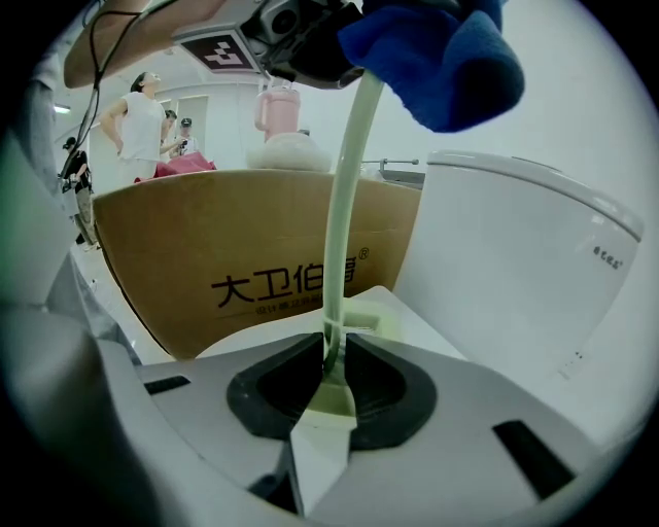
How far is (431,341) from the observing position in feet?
0.723

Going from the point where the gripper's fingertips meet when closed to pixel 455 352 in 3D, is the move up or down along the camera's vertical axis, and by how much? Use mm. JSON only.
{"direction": "down", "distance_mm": 106}

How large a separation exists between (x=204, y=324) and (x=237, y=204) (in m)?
0.293

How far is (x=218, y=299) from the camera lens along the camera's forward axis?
290mm

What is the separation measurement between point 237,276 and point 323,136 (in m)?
1.235

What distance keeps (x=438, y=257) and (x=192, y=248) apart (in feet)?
1.497

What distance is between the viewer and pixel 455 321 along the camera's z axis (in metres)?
0.223

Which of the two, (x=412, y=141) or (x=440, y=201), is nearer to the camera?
(x=440, y=201)

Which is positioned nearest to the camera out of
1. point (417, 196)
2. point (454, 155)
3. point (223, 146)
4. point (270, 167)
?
point (454, 155)

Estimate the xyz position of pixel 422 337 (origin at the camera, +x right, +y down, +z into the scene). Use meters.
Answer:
(0.157, 0.135, 0.229)

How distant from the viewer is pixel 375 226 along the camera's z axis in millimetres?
401

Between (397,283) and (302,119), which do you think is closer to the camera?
(397,283)

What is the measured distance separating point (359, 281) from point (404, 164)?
0.460 metres

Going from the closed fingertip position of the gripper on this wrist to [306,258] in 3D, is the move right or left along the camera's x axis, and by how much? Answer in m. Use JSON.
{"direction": "left", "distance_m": 0.051}

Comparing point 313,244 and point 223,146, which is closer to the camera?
point 313,244

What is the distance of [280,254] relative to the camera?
318 mm

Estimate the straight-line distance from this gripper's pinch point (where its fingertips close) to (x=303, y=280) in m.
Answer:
0.270

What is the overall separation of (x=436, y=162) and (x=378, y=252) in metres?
0.277

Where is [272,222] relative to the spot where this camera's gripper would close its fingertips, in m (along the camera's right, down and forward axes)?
(-0.107, -0.123, 0.177)

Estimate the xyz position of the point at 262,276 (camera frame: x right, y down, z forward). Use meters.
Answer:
(-0.151, 0.038, 0.318)

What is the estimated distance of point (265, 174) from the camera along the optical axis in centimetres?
23.9

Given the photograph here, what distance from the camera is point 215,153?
1.281 metres

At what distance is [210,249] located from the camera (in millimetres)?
249

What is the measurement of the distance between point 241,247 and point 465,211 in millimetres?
401

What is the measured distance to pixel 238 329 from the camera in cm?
33.3

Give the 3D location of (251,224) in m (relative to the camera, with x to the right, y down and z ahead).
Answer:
(-0.149, -0.064, 0.267)

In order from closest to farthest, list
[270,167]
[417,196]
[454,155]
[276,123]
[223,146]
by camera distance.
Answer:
[454,155]
[270,167]
[276,123]
[417,196]
[223,146]
